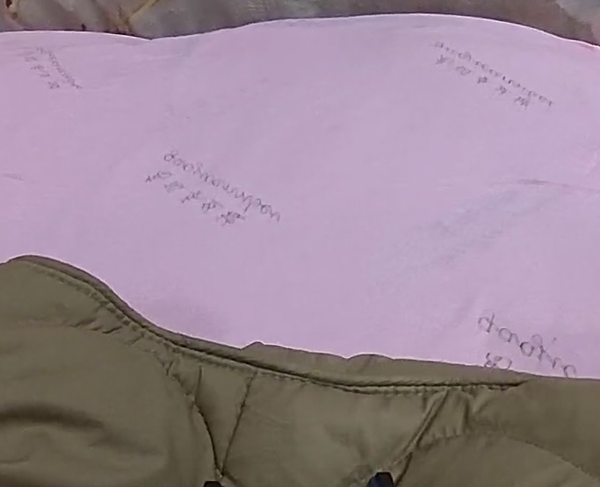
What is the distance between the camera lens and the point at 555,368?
18.5 cm

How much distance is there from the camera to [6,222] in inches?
10.34

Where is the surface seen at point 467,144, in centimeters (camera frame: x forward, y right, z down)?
(31.7, 10.1, -6.3)

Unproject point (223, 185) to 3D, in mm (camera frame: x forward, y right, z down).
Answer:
(291, -41, -32)

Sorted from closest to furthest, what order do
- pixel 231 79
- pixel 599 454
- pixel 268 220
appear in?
pixel 599 454 → pixel 268 220 → pixel 231 79

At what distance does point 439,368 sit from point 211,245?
139mm

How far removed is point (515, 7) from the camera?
1.600 ft

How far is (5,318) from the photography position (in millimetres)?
115

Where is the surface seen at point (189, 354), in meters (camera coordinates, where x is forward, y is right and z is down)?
(0.147, -0.031, 0.031)

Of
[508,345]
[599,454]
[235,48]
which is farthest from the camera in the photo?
[235,48]

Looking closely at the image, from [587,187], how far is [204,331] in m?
0.231

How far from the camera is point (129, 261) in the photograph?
0.240 metres

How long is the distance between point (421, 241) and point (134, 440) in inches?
6.77

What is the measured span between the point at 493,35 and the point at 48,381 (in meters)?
0.458

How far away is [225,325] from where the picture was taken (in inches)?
8.15

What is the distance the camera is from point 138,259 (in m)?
0.242

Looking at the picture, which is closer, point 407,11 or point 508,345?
point 508,345

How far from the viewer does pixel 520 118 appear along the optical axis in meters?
0.341

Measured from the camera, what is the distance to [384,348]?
0.195 m

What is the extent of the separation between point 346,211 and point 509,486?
0.180 m

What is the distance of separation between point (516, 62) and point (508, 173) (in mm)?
162

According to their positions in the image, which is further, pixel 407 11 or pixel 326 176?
pixel 407 11

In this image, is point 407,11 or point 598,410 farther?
point 407,11
